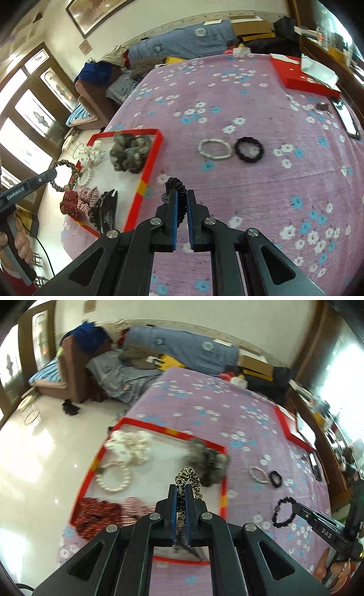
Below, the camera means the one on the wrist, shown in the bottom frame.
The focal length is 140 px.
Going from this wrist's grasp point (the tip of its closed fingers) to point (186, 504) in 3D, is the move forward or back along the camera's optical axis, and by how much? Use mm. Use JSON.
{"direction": "back", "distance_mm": 38}

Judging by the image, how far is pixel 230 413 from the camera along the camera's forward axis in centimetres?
47.9

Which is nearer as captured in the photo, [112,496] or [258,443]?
[112,496]

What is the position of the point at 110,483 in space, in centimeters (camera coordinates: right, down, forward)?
(-13.7, 6.1, 24.0)

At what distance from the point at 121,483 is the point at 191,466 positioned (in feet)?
0.454

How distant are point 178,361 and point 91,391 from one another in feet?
3.775

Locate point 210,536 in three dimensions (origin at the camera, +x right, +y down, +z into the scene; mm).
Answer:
(16, 46, 65)

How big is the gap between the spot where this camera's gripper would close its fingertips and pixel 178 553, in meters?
0.157

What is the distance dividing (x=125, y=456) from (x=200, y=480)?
0.482 ft

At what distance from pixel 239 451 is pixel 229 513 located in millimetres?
182

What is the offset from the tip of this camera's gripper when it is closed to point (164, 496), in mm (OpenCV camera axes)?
(-32, 49, 124)

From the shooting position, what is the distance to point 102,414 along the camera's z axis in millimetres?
1377

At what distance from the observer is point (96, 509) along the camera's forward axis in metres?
0.180

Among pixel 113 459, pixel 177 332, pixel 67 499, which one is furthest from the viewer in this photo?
pixel 177 332

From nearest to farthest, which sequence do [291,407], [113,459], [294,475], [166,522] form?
1. [166,522]
2. [113,459]
3. [294,475]
4. [291,407]

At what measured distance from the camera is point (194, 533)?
0.226ft

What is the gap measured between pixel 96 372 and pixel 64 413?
711mm

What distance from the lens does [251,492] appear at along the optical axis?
0.308 meters

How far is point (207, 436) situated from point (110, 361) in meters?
1.553

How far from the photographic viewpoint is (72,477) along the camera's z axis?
932 mm

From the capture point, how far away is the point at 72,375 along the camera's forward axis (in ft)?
3.413

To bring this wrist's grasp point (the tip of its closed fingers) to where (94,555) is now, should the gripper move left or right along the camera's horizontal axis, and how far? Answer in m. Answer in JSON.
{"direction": "left", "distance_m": 0.045}

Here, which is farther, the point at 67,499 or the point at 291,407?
the point at 291,407

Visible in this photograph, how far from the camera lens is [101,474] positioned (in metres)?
0.245

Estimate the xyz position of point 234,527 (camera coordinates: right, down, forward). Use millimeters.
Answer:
(31, 43, 68)

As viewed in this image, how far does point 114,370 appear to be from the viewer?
118.7 centimetres

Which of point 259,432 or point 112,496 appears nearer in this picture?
point 112,496
